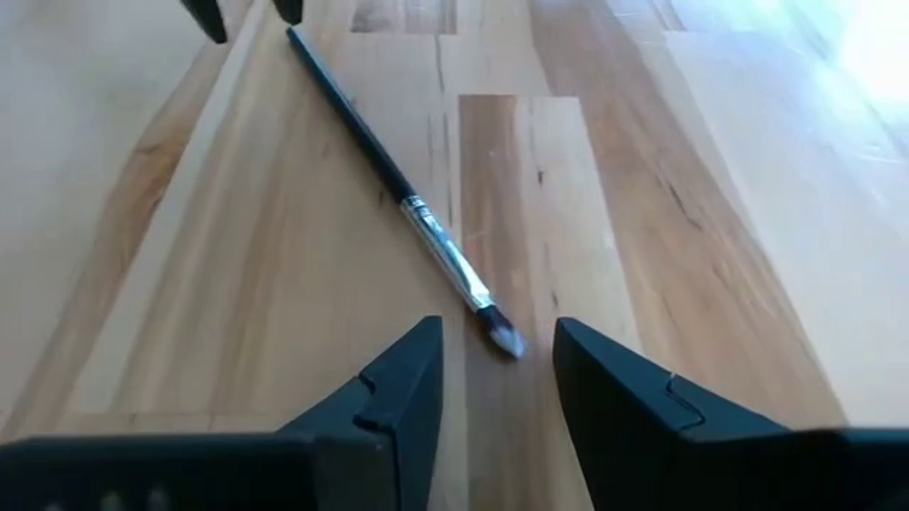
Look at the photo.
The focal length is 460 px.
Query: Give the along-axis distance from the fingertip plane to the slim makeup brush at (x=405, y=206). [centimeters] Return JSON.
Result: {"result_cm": 3}
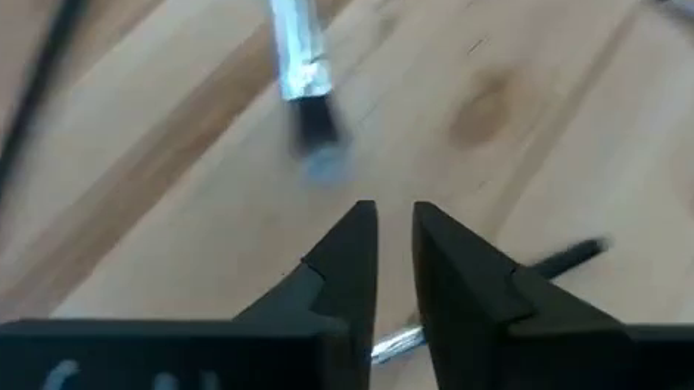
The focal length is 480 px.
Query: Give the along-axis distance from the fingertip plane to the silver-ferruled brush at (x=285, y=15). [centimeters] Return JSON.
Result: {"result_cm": 7}
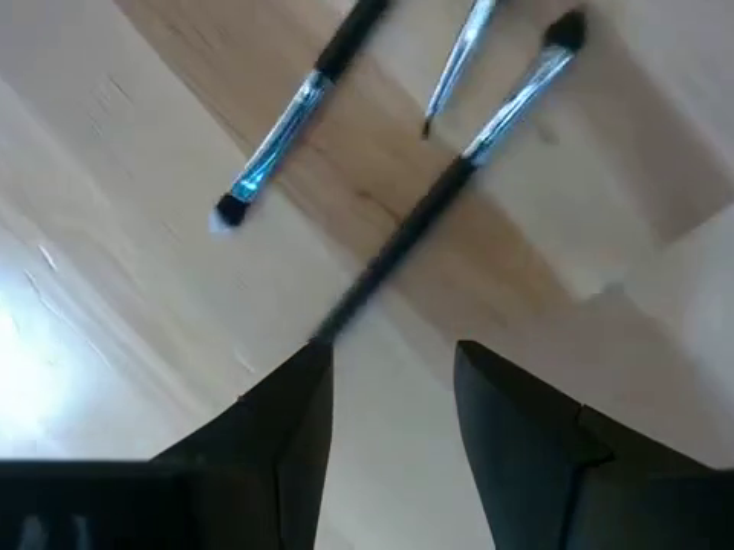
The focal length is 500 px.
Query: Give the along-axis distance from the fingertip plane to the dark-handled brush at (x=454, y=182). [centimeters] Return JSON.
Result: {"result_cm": 3}
